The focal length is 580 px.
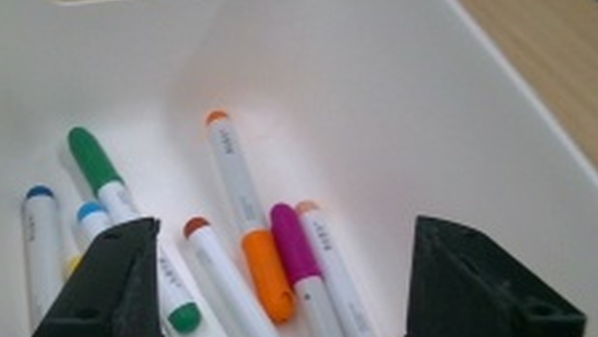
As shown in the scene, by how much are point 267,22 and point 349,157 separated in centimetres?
8.3

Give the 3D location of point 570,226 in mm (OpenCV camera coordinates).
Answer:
(79, 18, 178)

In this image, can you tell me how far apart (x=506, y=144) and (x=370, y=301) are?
0.118m

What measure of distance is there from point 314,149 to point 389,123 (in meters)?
0.074

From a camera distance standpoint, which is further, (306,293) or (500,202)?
(306,293)

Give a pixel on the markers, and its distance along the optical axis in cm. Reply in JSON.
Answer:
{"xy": [259, 301], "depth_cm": 27.3}

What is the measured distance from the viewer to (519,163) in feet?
0.632

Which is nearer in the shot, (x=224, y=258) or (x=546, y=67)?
(x=224, y=258)

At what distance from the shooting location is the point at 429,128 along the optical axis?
0.769ft

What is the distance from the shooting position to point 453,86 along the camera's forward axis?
21.6 centimetres

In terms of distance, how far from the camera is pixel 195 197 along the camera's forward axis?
1.024ft

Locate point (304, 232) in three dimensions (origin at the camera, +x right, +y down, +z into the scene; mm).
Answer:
(2, 33, 292)

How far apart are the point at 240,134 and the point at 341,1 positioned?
0.105m

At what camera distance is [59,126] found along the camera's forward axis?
30.7 cm

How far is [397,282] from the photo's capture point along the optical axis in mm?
278

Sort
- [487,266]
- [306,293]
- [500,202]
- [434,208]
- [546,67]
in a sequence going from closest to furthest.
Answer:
[487,266], [500,202], [434,208], [306,293], [546,67]

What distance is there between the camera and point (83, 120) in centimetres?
31.3

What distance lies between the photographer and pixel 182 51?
1.032 feet
